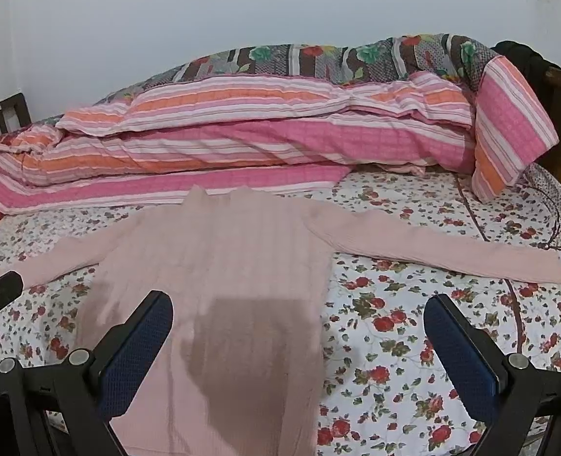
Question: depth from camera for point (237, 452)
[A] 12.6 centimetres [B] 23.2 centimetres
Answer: [B] 23.2 centimetres

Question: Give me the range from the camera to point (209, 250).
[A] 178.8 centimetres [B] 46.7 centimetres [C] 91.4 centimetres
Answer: [B] 46.7 centimetres

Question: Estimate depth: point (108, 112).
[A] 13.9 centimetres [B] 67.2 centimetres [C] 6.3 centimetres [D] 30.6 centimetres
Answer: [B] 67.2 centimetres

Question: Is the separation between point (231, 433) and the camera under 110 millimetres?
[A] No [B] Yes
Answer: [A] No

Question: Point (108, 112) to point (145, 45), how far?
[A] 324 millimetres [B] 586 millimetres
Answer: [A] 324 millimetres

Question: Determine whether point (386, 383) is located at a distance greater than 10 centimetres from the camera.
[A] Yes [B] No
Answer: [A] Yes

